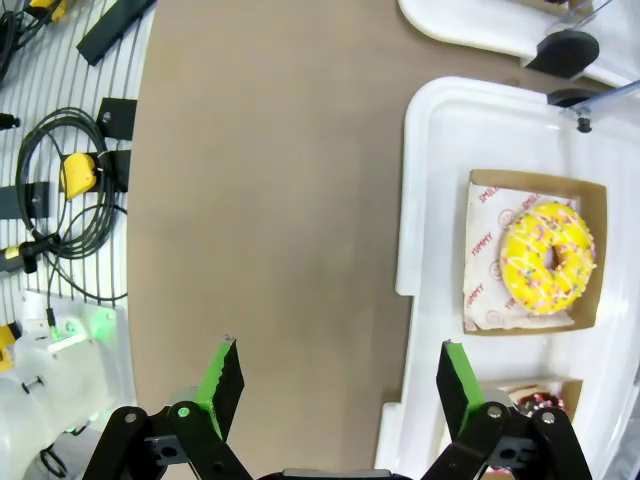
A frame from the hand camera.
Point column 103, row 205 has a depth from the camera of 45.3 centimetres.
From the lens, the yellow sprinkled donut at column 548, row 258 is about 27.4 centimetres away.
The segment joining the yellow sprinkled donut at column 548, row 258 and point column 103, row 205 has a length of 54.4 centimetres.
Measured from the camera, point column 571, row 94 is 21.8 centimetres away.
